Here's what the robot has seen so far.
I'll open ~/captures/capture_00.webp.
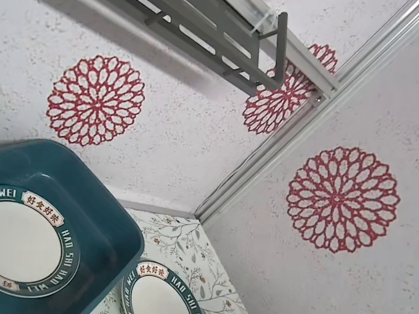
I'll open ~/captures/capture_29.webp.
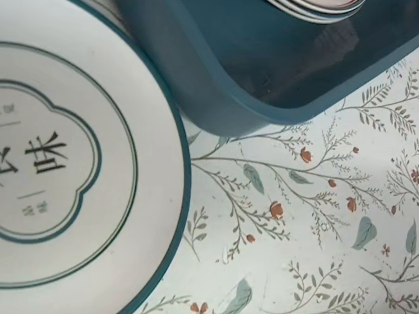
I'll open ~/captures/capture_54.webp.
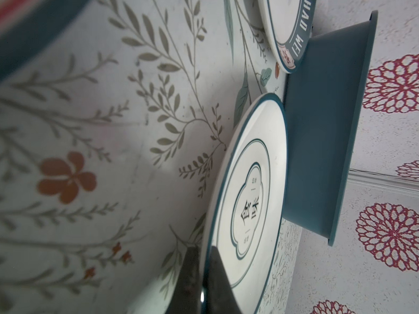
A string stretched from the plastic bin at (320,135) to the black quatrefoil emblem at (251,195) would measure 10.2 centimetres.
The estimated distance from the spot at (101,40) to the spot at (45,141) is 3.2 centimetres.
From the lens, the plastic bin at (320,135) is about 19.3 centimetres away.
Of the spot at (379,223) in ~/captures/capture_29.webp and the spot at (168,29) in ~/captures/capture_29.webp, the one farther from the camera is the spot at (379,223) in ~/captures/capture_29.webp.
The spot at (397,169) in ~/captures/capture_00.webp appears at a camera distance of 74.3 centimetres.
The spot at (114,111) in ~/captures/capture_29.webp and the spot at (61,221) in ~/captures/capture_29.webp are 6.6 centimetres apart.
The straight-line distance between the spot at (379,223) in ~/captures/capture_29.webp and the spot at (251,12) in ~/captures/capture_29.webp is 19.1 centimetres.
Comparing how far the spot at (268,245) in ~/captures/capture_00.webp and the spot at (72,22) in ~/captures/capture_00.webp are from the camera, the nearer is the spot at (72,22) in ~/captures/capture_00.webp.
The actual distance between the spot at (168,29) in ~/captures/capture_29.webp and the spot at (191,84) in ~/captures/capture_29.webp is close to 2.9 centimetres.
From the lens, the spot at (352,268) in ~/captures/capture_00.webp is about 74.3 centimetres away.
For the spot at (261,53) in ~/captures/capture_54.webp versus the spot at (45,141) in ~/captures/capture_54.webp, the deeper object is the spot at (261,53) in ~/captures/capture_54.webp.
